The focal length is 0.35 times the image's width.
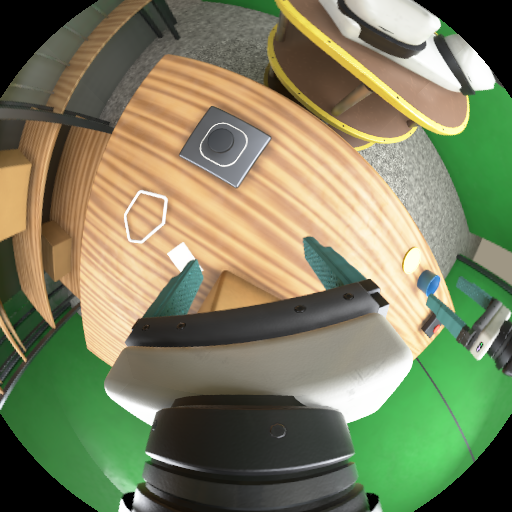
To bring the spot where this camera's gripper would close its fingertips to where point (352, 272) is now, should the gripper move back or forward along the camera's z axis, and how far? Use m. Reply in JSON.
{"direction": "back", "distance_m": 0.087}

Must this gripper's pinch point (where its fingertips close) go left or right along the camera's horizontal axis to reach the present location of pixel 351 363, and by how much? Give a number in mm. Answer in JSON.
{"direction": "right", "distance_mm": 31}

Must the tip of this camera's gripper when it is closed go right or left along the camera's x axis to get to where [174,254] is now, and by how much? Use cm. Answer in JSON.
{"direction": "left", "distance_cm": 20.4}

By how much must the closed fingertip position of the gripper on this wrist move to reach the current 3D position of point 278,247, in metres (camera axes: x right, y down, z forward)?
(0.059, -0.023, 0.248)

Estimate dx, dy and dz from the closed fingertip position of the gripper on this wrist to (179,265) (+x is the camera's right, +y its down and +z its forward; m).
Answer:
(-0.195, 0.022, 0.259)

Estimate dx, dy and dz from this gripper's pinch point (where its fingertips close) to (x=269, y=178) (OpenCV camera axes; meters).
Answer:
(0.035, -0.174, 0.188)

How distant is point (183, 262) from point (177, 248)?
0.040 m

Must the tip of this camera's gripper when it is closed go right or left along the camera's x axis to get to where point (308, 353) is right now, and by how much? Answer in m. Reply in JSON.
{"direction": "right", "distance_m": 0.020}

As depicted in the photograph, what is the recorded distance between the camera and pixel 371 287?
0.079 meters

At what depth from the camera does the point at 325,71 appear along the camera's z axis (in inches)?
11.40

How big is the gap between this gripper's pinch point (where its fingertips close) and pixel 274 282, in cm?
29.6

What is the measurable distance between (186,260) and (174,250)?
41mm

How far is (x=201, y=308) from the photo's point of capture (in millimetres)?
444

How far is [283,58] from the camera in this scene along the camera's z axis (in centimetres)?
27.8

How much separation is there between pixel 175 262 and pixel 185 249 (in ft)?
0.162

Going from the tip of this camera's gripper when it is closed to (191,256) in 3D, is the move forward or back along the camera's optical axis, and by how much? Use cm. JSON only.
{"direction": "forward", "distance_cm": 25.0}

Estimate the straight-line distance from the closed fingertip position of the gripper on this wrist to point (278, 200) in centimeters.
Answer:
24.9

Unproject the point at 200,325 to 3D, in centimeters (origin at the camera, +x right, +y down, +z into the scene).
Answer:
(-2.3, 2.9, 6.8)

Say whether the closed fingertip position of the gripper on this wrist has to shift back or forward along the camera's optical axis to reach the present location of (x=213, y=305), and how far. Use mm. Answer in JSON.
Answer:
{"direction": "forward", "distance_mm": 127}

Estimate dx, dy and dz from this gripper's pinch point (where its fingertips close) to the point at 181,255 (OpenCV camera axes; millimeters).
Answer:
(-184, -4, 249)
